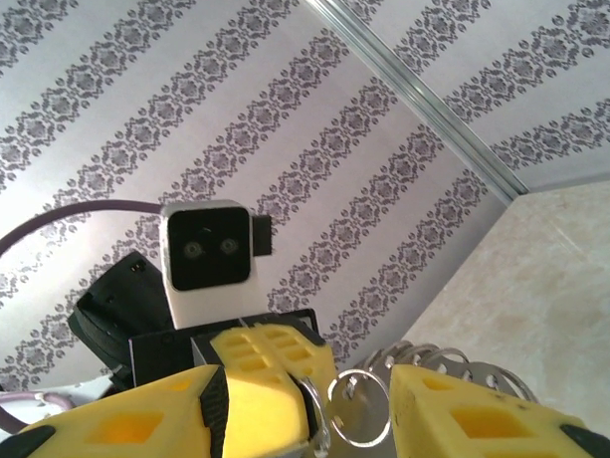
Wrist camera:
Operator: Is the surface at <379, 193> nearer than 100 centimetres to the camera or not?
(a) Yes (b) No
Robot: (a) Yes
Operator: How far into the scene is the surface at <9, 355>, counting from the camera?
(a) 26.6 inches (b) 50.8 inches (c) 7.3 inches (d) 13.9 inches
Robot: (a) 26.6 inches
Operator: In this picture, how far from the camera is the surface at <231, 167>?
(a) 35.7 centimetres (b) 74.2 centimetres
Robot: (b) 74.2 centimetres
